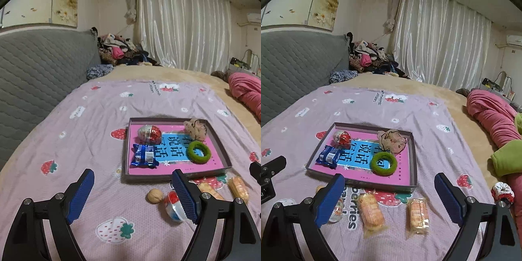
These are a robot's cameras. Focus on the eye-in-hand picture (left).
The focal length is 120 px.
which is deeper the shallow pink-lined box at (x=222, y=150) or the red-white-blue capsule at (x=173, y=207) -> the shallow pink-lined box
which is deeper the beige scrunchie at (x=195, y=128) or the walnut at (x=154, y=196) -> the beige scrunchie
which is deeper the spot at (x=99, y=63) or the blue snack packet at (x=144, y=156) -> the spot at (x=99, y=63)
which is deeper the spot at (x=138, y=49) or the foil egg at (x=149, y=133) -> the spot at (x=138, y=49)
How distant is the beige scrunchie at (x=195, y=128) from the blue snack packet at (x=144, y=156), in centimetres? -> about 19.7 centimetres
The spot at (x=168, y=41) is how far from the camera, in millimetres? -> about 1879 millimetres
